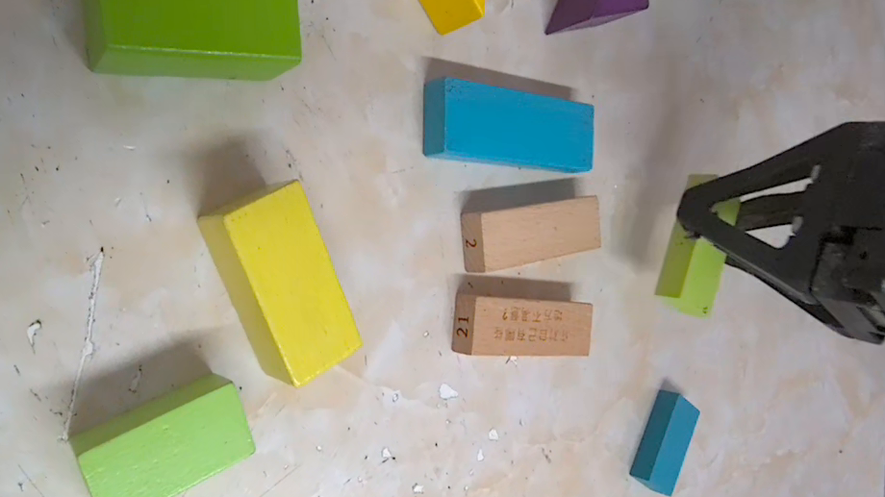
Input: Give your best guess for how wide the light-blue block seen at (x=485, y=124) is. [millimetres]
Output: In reality, the light-blue block seen at (x=485, y=124) is 30 millimetres wide.
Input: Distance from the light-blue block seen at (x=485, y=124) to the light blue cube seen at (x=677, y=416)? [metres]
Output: The Euclidean distance from the light blue cube seen at (x=677, y=416) to the light-blue block seen at (x=485, y=124) measures 0.202 metres.
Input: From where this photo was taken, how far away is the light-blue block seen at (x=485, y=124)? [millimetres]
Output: The range from the camera to the light-blue block seen at (x=485, y=124) is 270 millimetres.
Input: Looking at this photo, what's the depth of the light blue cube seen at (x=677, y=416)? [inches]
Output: In this image, the depth of the light blue cube seen at (x=677, y=416) is roughly 14.3 inches.
